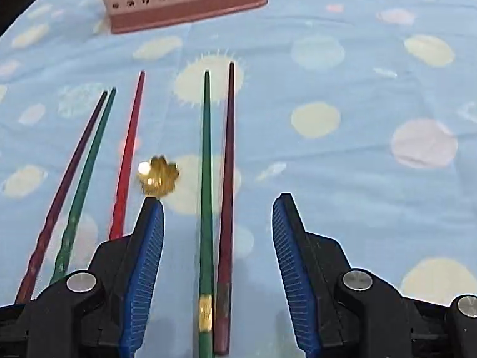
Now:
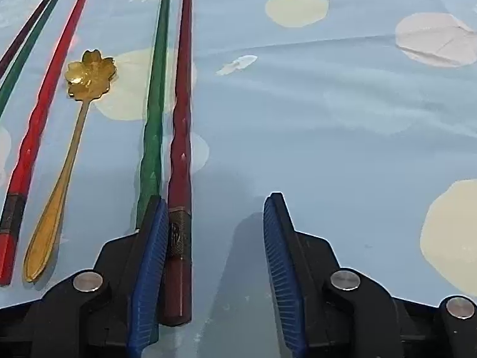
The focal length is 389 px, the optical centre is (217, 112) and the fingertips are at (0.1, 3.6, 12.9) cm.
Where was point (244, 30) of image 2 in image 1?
[275, 139]
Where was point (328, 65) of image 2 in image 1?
[339, 171]
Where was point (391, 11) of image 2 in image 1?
[389, 120]
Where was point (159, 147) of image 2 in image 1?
[211, 236]
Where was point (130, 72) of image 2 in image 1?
[187, 174]
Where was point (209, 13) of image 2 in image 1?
[247, 122]
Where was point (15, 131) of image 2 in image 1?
[100, 220]
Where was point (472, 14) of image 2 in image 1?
[455, 116]
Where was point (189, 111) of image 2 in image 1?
[232, 207]
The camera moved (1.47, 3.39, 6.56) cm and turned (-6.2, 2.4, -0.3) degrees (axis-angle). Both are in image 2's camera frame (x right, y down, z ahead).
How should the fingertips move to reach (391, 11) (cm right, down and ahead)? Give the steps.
Match in image 1: (389, 120)
Lens distortion: too large to triangulate
Estimated depth ≈ 19.4 cm
Right of the camera ≈ 9.6 cm
Down from the camera ≈ -5.6 cm
From the fingertips = (right, down, depth) - fingertips = (9.6, -5.6, 19.4) - (0.1, 3.6, 12.9) = (9.5, -9.2, 6.5) cm
Would the fingertips close on that exact spot? no
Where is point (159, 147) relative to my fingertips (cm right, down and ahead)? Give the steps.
Match in image 1: (211, 236)
Lens distortion: too large to triangulate
Estimated depth ≈ 15.7 cm
Right of the camera = (x - centre x) * depth / focal length = (159 - 217) * 15.7 / 389 = -2.3 cm
Down from the camera = (y - centre y) * depth / focal length = (147 - 112) * 15.7 / 389 = 1.4 cm
From the fingertips = (right, down, depth) - fingertips = (-2.3, 1.4, 15.7) - (0.1, 3.6, 12.9) = (-2.4, -2.2, 2.8) cm
Would the fingertips close on that exact spot? no
